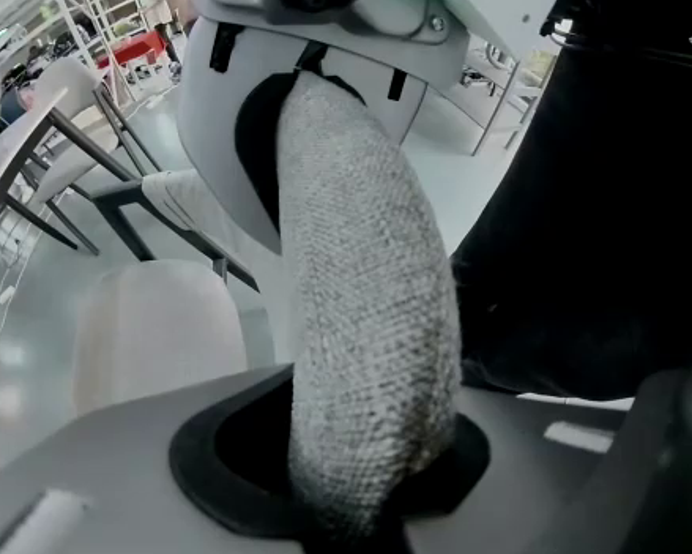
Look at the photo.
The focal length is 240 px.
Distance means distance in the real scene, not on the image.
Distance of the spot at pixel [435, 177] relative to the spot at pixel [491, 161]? roughly 45.9 centimeters
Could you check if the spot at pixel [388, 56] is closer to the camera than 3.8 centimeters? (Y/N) N
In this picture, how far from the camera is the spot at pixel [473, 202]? roughly 110.2 centimeters
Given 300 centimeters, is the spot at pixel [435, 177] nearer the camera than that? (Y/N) Y
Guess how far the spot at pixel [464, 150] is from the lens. roughly 124.6 centimeters
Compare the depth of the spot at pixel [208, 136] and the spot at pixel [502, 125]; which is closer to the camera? the spot at pixel [208, 136]
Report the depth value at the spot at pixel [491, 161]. roughly 123.5 centimeters
